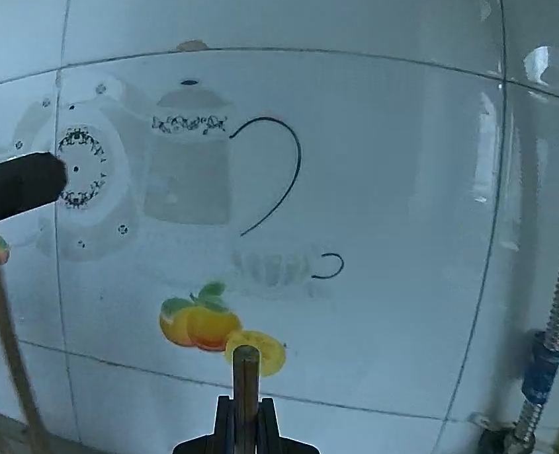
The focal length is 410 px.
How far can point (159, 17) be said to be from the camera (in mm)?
266

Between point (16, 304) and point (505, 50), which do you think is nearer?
point (505, 50)

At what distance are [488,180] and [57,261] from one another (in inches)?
13.20

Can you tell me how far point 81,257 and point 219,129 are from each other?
0.152m

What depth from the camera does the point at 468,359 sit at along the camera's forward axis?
10.34 inches

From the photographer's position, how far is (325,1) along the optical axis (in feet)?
0.815

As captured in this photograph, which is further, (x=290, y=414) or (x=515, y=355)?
(x=290, y=414)

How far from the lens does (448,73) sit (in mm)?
243

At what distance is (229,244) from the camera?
0.922ft

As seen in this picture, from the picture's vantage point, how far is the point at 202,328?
29.3 cm

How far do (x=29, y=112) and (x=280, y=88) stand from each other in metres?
0.212

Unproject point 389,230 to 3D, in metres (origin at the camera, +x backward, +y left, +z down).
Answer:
(-0.263, -0.072, 0.000)

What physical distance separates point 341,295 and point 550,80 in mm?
223

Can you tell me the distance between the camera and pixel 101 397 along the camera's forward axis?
0.319m

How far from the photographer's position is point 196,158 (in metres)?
0.277

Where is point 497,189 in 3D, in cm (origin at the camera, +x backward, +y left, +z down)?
(-24.7, -14.6, -3.1)

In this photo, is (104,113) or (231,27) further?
(104,113)

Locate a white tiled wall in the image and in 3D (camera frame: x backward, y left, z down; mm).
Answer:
[373, 188], at (-261, -61, -27)
